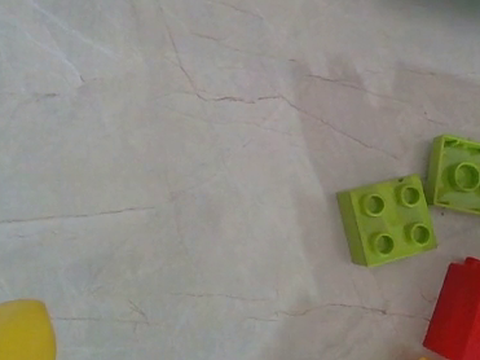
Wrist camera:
With the gripper held still, toward which side of the image should the lime green lego at pixel (384, 215) be moved to come in line with it? Left
Would moving the gripper ahead by 20 cm carry its fingertips past the lime green lego at pixel (384, 215)? Yes
